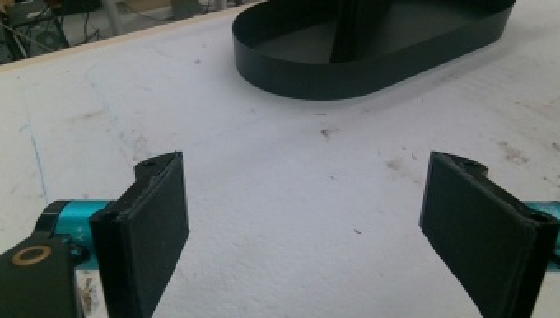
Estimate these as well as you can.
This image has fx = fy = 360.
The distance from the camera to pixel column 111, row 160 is 228 mm.
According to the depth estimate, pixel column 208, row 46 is 357 mm from the camera.
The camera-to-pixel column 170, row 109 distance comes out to 272 mm.
